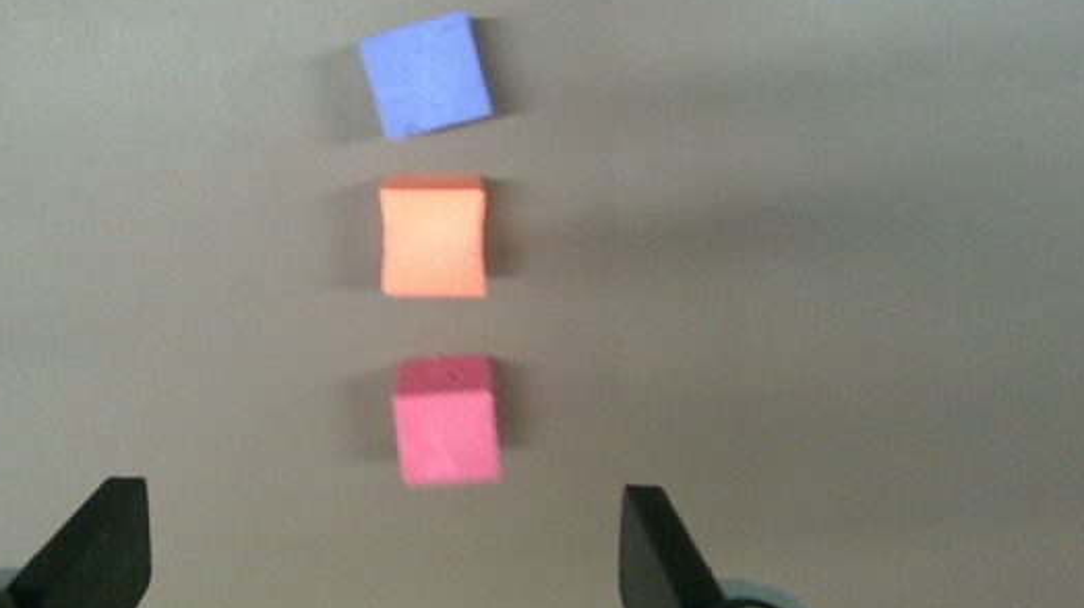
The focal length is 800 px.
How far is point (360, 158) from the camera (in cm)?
51.7
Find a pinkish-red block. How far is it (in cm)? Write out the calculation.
Location: (445, 431)
Endpoints: (440, 359), (451, 485)
Size in the image = √((451 − 440)² + (485 − 359)²) = 126 px
Real size ≈ 7.9 cm
Depth = focal length × real size ÷ size in the image = 800 × 7.9 ÷ 126 = 50.2 cm
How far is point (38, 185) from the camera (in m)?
0.53
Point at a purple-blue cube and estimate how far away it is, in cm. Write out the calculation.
Location: (423, 65)
Endpoints: (372, 90), (478, 63)
Size in the image = √((478 − 372)² + (90 − 63)²) = 109 px
Real size ≈ 6.1 cm
Depth = focal length × real size ÷ size in the image = 800 × 6.1 ÷ 109 = 44.8 cm
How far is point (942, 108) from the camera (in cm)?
50.0
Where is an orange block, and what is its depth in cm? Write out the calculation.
Location: (433, 214)
Endpoints: (383, 236), (483, 236)
Size in the image = 483 − 383 = 100 px
Real size ≈ 5.9 cm
Depth = focal length × real size ÷ size in the image = 800 × 5.9 ÷ 100 = 47.2 cm
